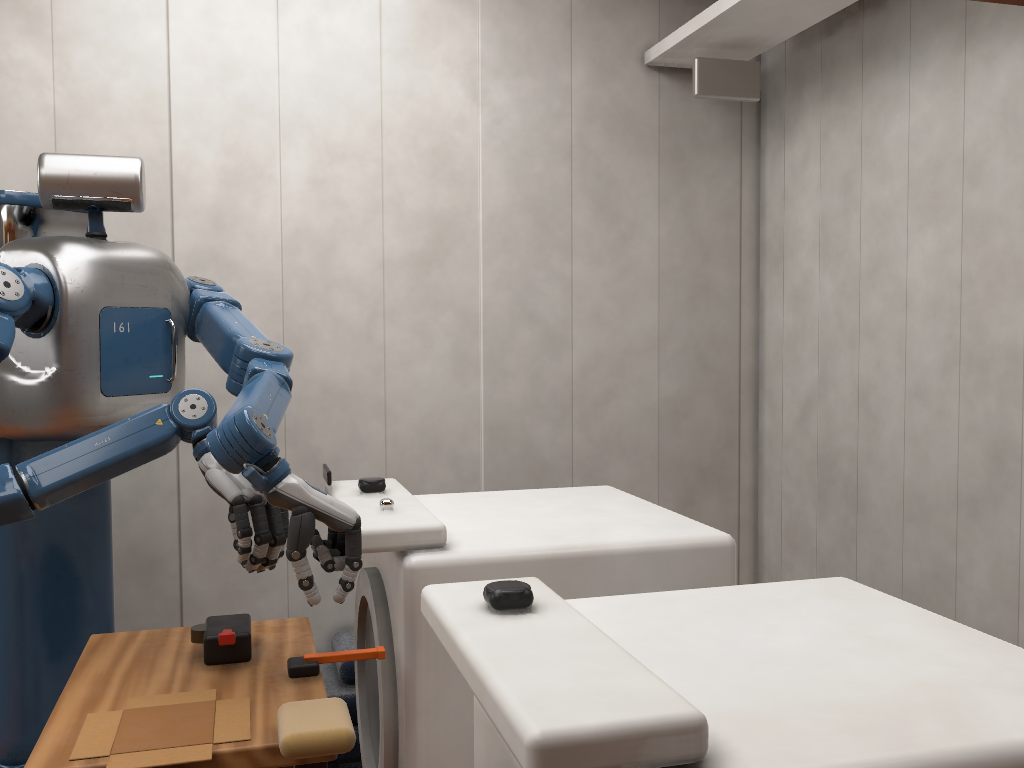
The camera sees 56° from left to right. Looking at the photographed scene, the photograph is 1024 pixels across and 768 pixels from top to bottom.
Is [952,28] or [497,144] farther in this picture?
[497,144]

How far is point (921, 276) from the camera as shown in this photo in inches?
97.61

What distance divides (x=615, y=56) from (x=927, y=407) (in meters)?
1.462

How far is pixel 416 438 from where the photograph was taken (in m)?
2.963

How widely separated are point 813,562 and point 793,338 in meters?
0.702

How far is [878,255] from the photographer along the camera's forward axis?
104.13 inches

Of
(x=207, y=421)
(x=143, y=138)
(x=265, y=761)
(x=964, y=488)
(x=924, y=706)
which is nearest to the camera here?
(x=924, y=706)

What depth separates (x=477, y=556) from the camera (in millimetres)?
1795

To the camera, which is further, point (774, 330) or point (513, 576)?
point (774, 330)

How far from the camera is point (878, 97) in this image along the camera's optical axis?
8.634ft

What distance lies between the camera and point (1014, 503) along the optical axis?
219.4 centimetres

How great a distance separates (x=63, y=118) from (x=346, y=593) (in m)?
1.830

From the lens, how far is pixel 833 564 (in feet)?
9.434

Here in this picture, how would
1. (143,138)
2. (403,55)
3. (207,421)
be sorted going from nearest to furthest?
1. (207,421)
2. (143,138)
3. (403,55)

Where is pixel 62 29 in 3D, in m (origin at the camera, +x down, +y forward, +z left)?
(-0.973, 2.645, 1.234)

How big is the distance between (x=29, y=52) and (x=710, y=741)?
2.581m

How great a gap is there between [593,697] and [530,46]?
247.1 centimetres

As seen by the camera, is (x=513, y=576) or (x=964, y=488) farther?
(x=964, y=488)

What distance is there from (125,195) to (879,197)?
6.298ft

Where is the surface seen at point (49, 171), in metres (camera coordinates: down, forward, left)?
(-0.428, 1.939, 0.931)

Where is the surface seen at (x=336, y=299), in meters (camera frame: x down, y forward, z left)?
(-0.252, 2.878, 0.524)

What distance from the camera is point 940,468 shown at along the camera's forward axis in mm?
2425

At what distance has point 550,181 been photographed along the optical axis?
3040mm
